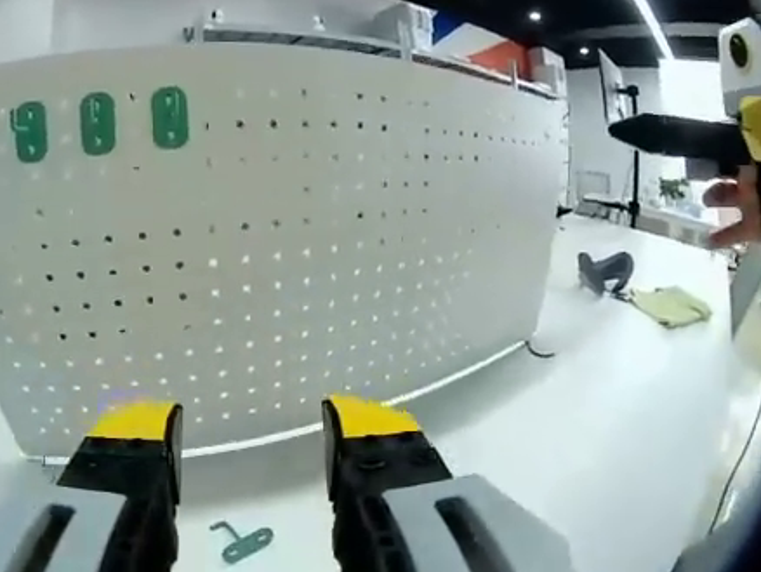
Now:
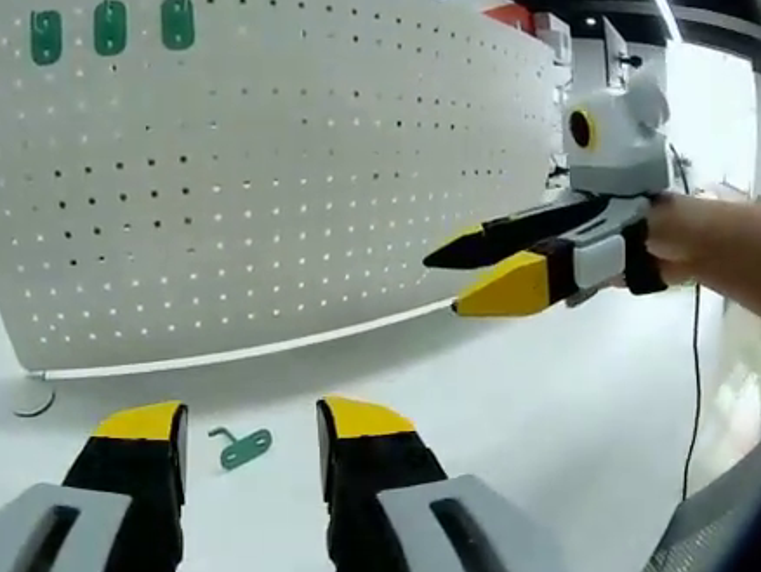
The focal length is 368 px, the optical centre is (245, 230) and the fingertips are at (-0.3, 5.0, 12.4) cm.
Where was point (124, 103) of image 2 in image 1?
[115, 207]
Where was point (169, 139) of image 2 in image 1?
[163, 246]
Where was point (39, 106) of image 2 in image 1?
[26, 207]
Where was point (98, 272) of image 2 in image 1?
[95, 372]
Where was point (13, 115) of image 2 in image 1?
out of view
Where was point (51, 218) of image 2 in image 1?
[45, 320]
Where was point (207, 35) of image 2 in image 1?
[202, 131]
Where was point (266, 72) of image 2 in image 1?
[264, 169]
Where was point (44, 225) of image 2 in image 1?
[38, 326]
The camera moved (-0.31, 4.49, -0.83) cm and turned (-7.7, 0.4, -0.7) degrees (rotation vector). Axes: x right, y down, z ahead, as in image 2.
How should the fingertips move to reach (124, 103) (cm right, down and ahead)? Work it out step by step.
Match in image 1: (115, 207)
Lens distortion: too large to triangulate
Depth ~ 25.9 cm
Right of the camera ~ -9.3 cm
Down from the camera ~ -9.7 cm
From the fingertips = (right, down, depth) - fingertips = (-9.3, -9.7, 25.9) - (-0.3, 5.0, 12.4) = (-9.0, -14.7, 13.5) cm
Between the fingers? no
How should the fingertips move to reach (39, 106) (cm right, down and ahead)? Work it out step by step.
Match in image 1: (26, 207)
Lens distortion: too large to triangulate
Depth ~ 24.1 cm
Right of the camera ~ -16.0 cm
Down from the camera ~ -9.6 cm
From the fingertips = (right, down, depth) - fingertips = (-16.0, -9.6, 24.1) - (-0.3, 5.0, 12.4) = (-15.7, -14.6, 11.7) cm
Between the fingers? no
